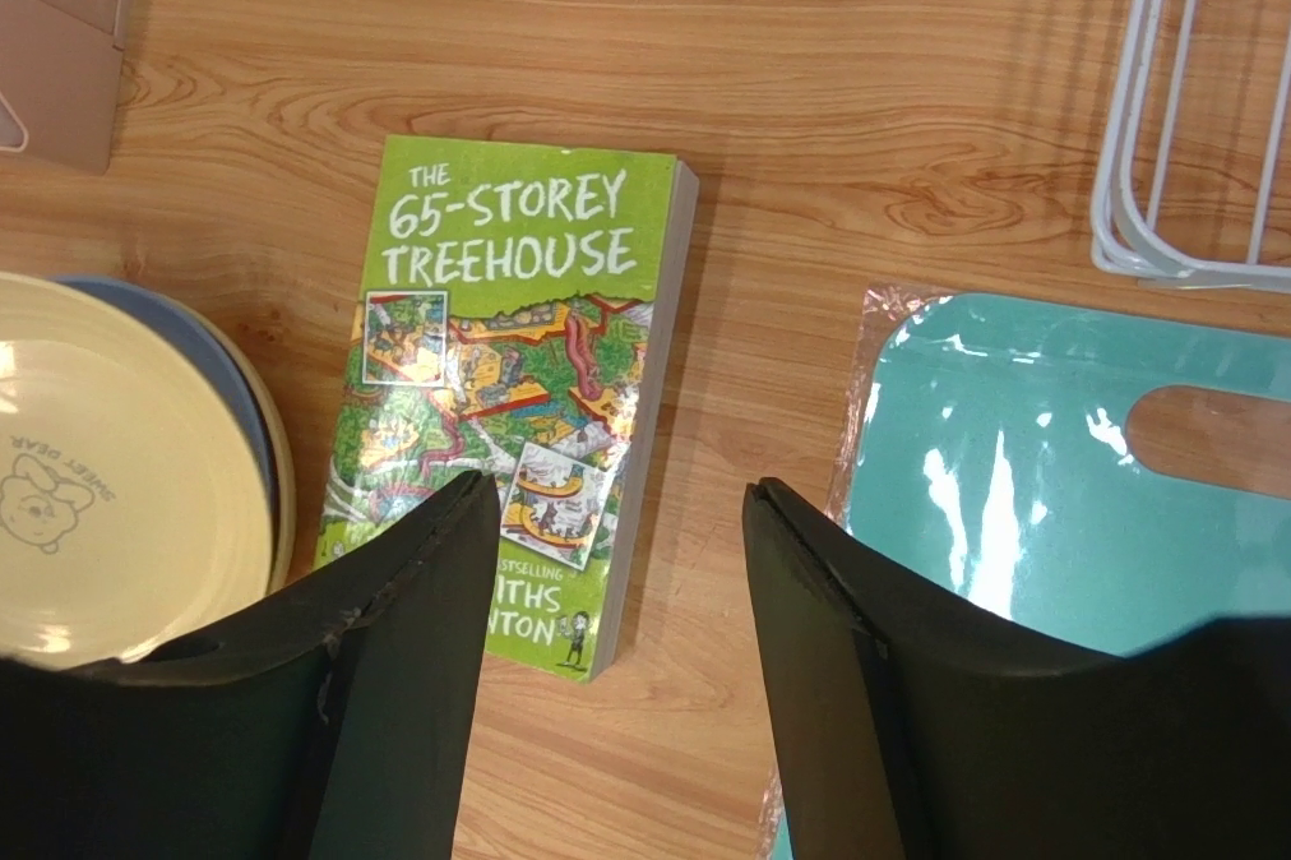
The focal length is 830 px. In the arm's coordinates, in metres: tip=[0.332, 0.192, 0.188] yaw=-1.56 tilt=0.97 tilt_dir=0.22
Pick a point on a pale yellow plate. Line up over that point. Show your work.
Pale yellow plate: pixel (41, 504)
Spot straight below the gripper: (753, 466)
Offset right in the picture ≈ -0.306 m
Offset up in the picture ≈ -0.016 m
Picture right, in the arm's axes = (cos(yaw), sin(yaw)) = (cos(-1.56), sin(-1.56)) = (0.011, -1.000)
Picture up, in the arm's axes = (-sin(yaw), cos(yaw)) = (1.000, 0.011)
Move = offset right × picture right + offset up × picture up = -0.306 × (0.011, -1.000) + (-0.016) × (1.000, 0.011) = (-0.019, 0.306) m
Goal = tip + move = (0.332, 0.192) + (-0.019, 0.306) = (0.313, 0.498) m
Length of the move = √((-0.019)² + 0.306²) = 0.307 m
Already lined up (within 0.02 m)? 0.307 ≥ 0.02, so no
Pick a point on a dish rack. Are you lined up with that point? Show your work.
Dish rack: pixel (1276, 98)
Spot straight below the gripper: (753, 466)
Offset right in the picture ≈ 0.173 m
Offset up in the picture ≈ 0.118 m
Picture right, in the arm's axes = (cos(yaw), sin(yaw)) = (cos(-1.56), sin(-1.56)) = (0.011, -1.000)
Picture up, in the arm's axes = (-sin(yaw), cos(yaw)) = (1.000, 0.011)
Move = offset right × picture right + offset up × picture up = 0.173 × (0.011, -1.000) + 0.118 × (1.000, 0.011) = (0.120, -0.172) m
Goal = tip + move = (0.332, 0.192) + (0.120, -0.172) = (0.452, 0.020) m
Length of the move = √(0.120² + (-0.172)²) = 0.210 m
Lined up (within 0.02 m)? 0.210 ≥ 0.02, so no
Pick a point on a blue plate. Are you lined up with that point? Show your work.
Blue plate: pixel (120, 294)
Spot straight below the gripper: (753, 466)
Offset right in the picture ≈ -0.258 m
Offset up in the picture ≈ 0.075 m
Picture right, in the arm's axes = (cos(yaw), sin(yaw)) = (cos(-1.56), sin(-1.56)) = (0.011, -1.000)
Picture up, in the arm's axes = (-sin(yaw), cos(yaw)) = (1.000, 0.011)
Move = offset right × picture right + offset up × picture up = -0.258 × (0.011, -1.000) + 0.075 × (1.000, 0.011) = (0.072, 0.259) m
Goal = tip + move = (0.332, 0.192) + (0.072, 0.259) = (0.404, 0.451) m
Length of the move = √(0.072² + 0.259²) = 0.269 m
Lined up (within 0.02 m)? 0.269 ≥ 0.02, so no
